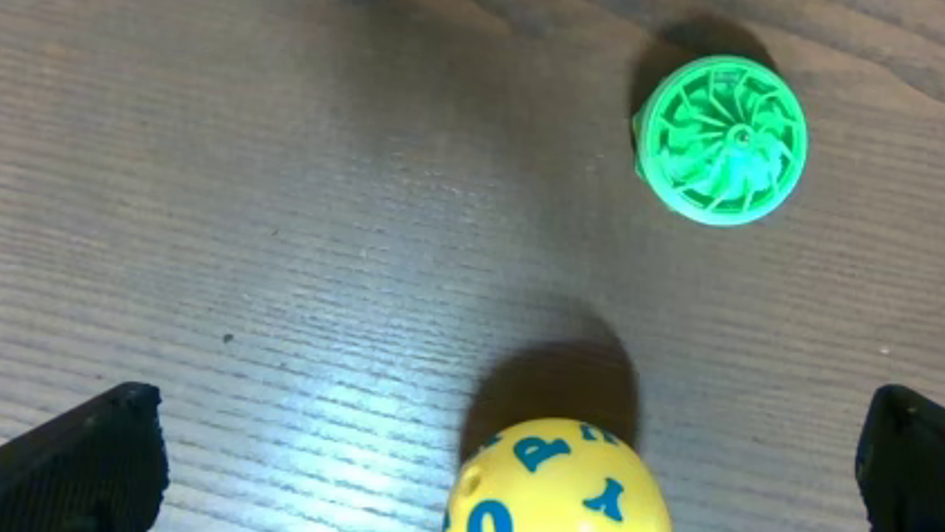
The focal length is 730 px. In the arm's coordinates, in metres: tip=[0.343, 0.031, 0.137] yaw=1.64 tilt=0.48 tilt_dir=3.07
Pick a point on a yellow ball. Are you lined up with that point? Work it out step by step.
Yellow ball: at (553, 506)
Going straight down, the gripper lands at: (467, 276)
Offset right in the picture ≈ 0.020 m
Offset up in the picture ≈ -0.053 m
Picture right, in the arm's axes = (cos(yaw), sin(yaw)) = (cos(1.64), sin(1.64)) = (-0.069, 0.998)
Picture up, in the arm's axes = (-sin(yaw), cos(yaw)) = (-0.998, -0.069)
Move = offset right × picture right + offset up × picture up = 0.020 × (-0.069, 0.998) + (-0.053) × (-0.998, -0.069) = (0.052, 0.024) m
Target = tip + move = (0.343, 0.031) + (0.052, 0.024) = (0.395, 0.055) m
Length of the move = √(0.052² + 0.024²) = 0.057 m
Lined up (within 0.02 m)? 0.057 ≥ 0.02, so no
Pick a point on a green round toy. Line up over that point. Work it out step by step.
Green round toy: at (717, 122)
Going straight down, the gripper lands at: (467, 276)
Offset right in the picture ≈ 0.074 m
Offset up in the picture ≈ 0.050 m
Picture right, in the arm's axes = (cos(yaw), sin(yaw)) = (cos(1.64), sin(1.64)) = (-0.069, 0.998)
Picture up, in the arm's axes = (-sin(yaw), cos(yaw)) = (-0.998, -0.069)
Move = offset right × picture right + offset up × picture up = 0.074 × (-0.069, 0.998) + 0.050 × (-0.998, -0.069) = (-0.055, 0.070) m
Target = tip + move = (0.343, 0.031) + (-0.055, 0.070) = (0.288, 0.101) m
Length of the move = √((-0.055)² + 0.070²) = 0.089 m
Already lined up (within 0.02 m)? 0.089 ≥ 0.02, so no
